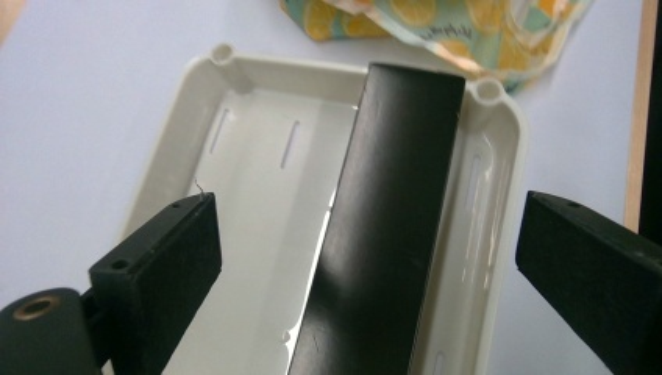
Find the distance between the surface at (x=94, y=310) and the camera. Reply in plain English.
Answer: About 61 millimeters from the camera.
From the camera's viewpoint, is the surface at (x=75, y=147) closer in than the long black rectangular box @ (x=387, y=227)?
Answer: No
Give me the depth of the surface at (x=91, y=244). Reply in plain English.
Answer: Looks like 242 millimeters.
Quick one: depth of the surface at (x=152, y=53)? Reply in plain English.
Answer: The depth is 276 millimeters.
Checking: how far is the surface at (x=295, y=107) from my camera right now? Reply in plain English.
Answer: 238 millimeters from the camera.
